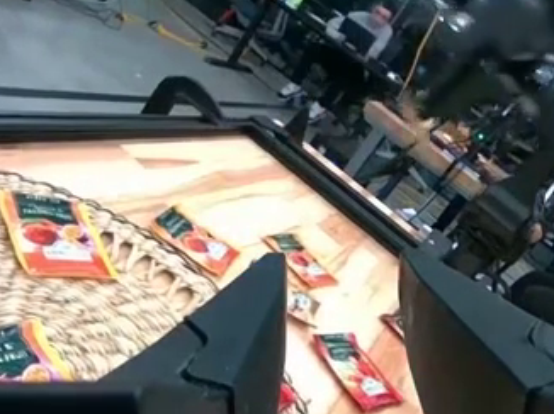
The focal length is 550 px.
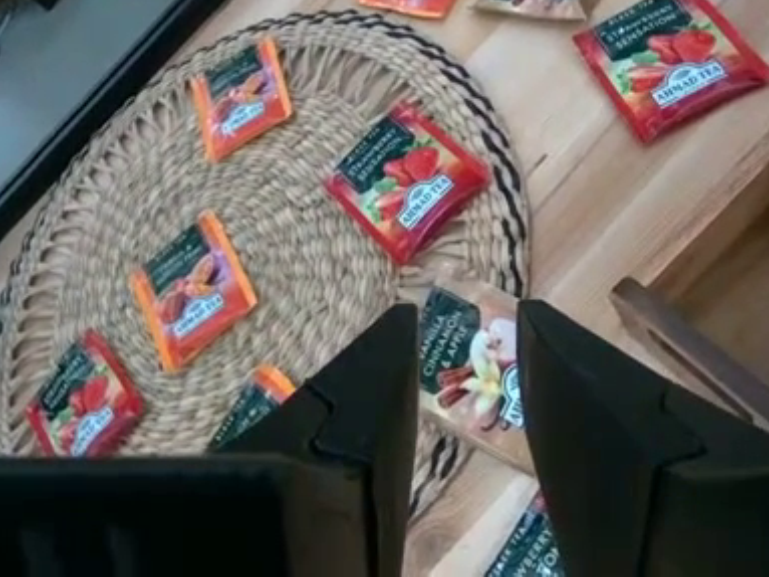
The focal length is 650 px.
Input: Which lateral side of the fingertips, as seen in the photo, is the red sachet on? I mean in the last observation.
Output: right
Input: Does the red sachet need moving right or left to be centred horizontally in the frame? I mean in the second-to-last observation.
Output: left
